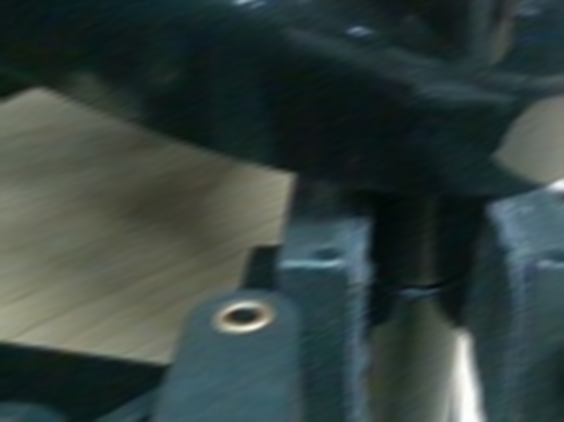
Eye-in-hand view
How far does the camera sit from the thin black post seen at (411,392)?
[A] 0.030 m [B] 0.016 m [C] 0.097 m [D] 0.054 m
C
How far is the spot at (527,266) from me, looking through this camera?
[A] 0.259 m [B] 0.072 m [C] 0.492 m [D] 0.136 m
B
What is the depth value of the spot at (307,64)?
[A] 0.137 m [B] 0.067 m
B
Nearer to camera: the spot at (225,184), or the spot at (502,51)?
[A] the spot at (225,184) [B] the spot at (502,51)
B
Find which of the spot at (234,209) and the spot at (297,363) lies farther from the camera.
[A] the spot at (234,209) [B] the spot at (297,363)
A
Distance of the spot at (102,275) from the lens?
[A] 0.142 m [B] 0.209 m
B
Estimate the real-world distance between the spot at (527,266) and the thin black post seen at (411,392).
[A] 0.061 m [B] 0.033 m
B
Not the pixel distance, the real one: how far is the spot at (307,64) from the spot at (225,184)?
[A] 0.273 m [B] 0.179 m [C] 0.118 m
B
